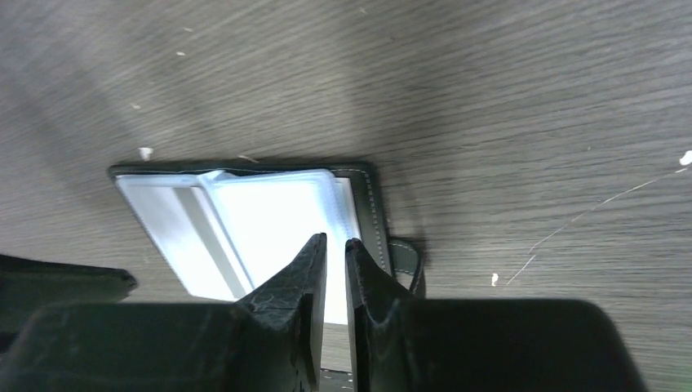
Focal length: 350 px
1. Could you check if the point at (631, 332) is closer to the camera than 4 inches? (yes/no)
no
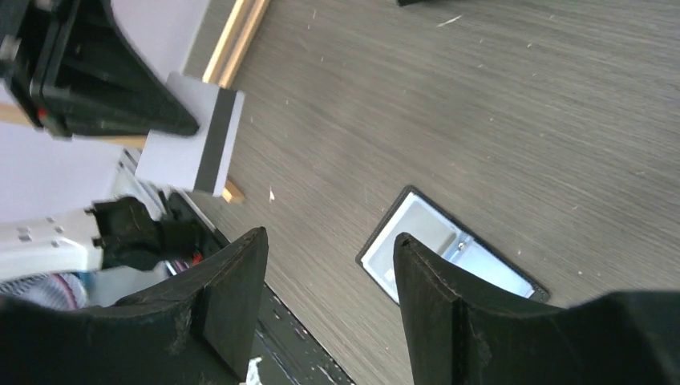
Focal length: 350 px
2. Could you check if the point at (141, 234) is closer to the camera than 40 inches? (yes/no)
yes
